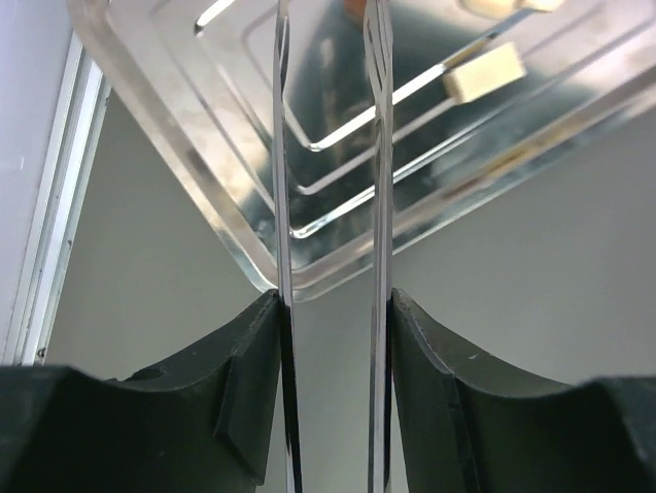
how far away is the spot at (493,155) from the camera in this shot
1) 26 cm 2) 209 cm 3) 52 cm 4) 104 cm
1
how far away is the spot at (162,185) from the camera in this shot
1) 14 cm 2) 29 cm
2
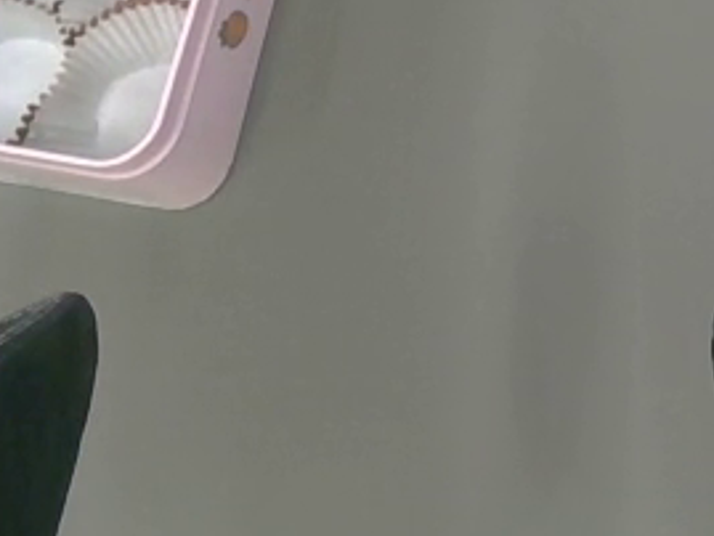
how far away is the spot at (354,380) from the camera in this shot
1) 9 cm 2) 35 cm 3) 18 cm 4) 5 cm
2
how far away is the spot at (346,46) from the camera in this shot
1) 64 cm 2) 37 cm 3) 112 cm
2
